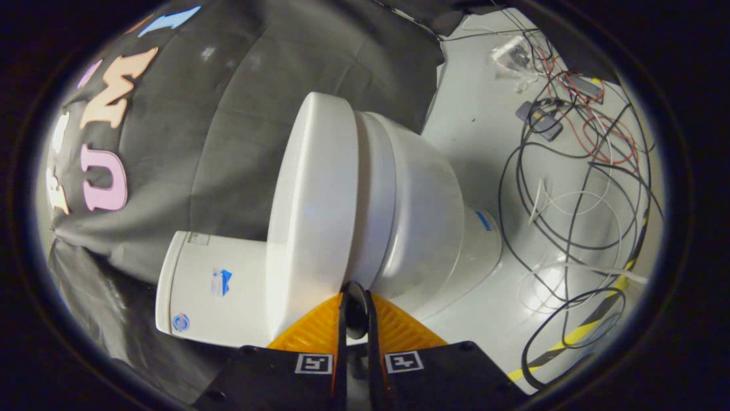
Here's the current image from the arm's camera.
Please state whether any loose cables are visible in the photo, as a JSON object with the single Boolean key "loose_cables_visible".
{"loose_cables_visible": true}

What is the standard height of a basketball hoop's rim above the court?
The rim of a standard basketball hoop is 10 feet, or about 3.05 metres, above the court.

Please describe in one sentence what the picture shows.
The picture shows a white toilet in front of a gripper, with a dark covering bearing coloured letters on one side and tangled cables on a pale floor on the other.

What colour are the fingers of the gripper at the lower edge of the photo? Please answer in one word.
Orange

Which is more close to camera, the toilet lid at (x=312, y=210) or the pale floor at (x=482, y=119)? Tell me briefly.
It's the toilet lid.

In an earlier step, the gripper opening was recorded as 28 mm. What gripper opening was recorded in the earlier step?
28 mm

